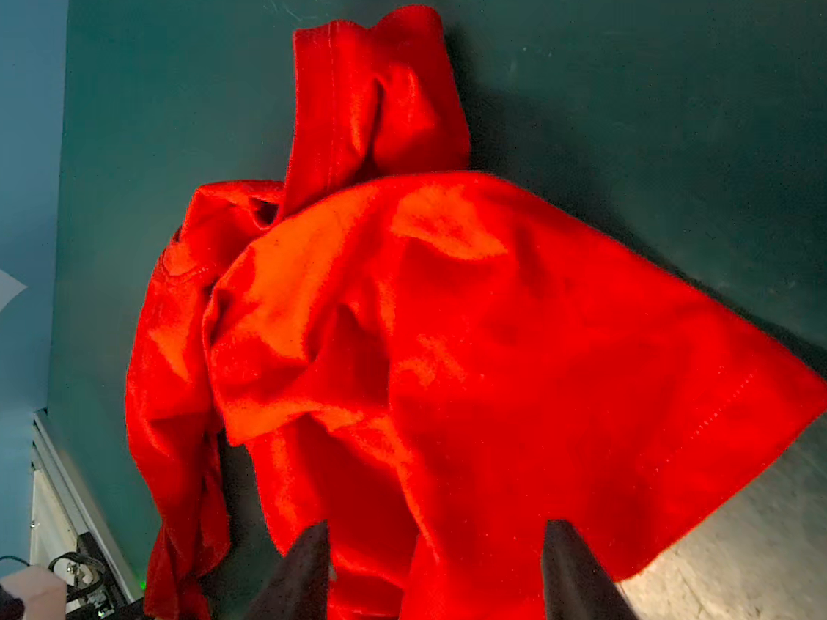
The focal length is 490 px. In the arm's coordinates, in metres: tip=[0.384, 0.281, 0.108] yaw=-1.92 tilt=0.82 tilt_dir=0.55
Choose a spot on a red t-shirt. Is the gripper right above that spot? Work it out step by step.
Red t-shirt: pixel (446, 358)
Where the gripper would land: (576, 452)
Gap right in the picture ≈ -0.039 m
Gap up in the picture ≈ 0.025 m
Picture right, in the arm's axes = (cos(yaw), sin(yaw)) = (cos(-1.92), sin(-1.92)) = (-0.342, -0.940)
Picture up, in the arm's axes = (-sin(yaw), cos(yaw)) = (0.940, -0.342)
Move = gap right × picture right + gap up × picture up = -0.039 × (-0.342, -0.940) + 0.025 × (0.940, -0.342) = (0.037, 0.028) m
Goal = tip + move = (0.384, 0.281) + (0.037, 0.028) = (0.421, 0.309) m
Distance to move = √(0.037² + 0.028²) = 0.046 m
Lined up (within 0.02 m)? 0.046 ≥ 0.02, so no
